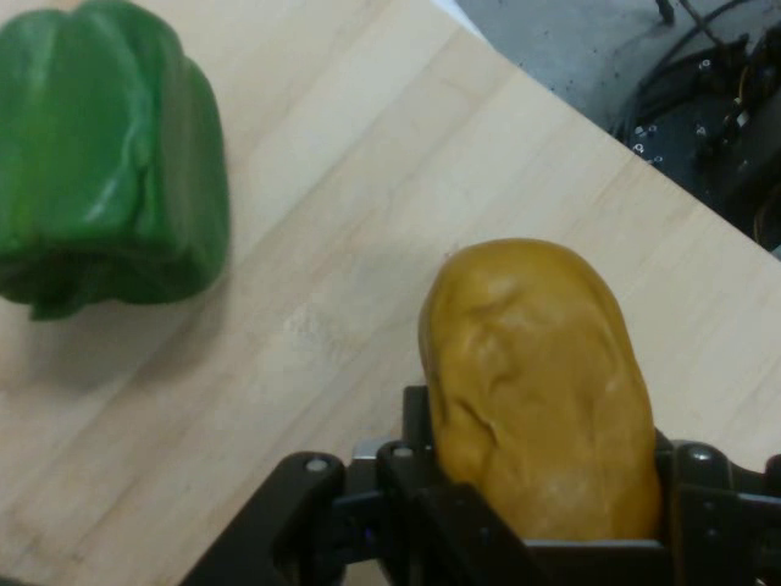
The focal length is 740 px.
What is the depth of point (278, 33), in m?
0.272
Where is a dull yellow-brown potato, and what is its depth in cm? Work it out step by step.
Location: (541, 405)
Edge pixels: (433, 412), (641, 378)
Apparent span = √((641 − 433)² + (412 − 378)²) = 211 px
True span ≈ 4.1 cm
Depth = focal length × true span ÷ apparent span = 740 × 4.1 ÷ 211 = 14.4 cm
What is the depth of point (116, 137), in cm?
20.0
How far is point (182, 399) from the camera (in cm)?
24.1
